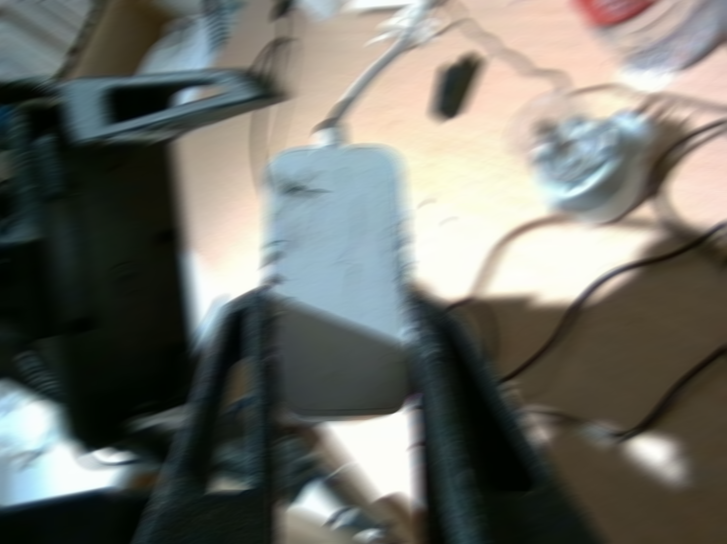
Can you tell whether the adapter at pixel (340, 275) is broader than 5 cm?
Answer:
nope
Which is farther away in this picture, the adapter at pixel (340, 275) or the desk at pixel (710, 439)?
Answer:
desk
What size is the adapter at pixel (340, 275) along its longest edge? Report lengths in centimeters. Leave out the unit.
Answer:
5.5
